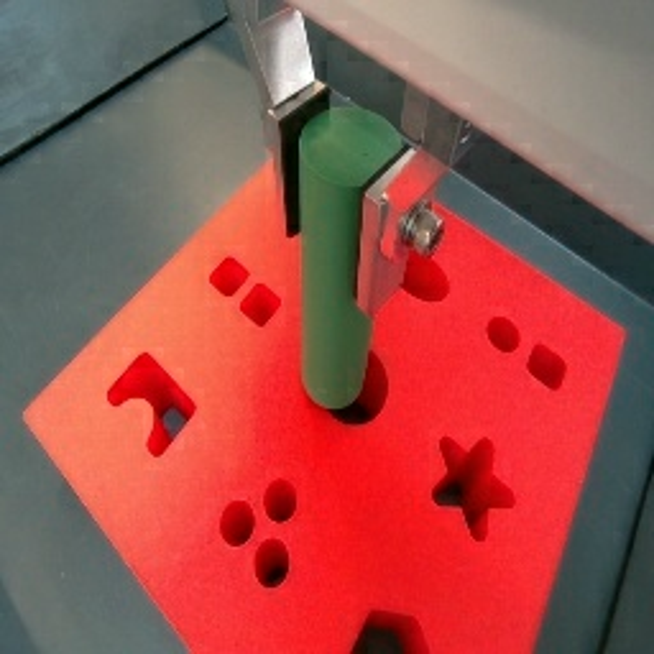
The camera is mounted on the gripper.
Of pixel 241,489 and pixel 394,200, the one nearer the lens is pixel 394,200.
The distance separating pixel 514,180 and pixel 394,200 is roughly 26 centimeters.
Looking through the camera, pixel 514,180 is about 32 centimeters away.
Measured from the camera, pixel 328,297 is 15 centimeters away.
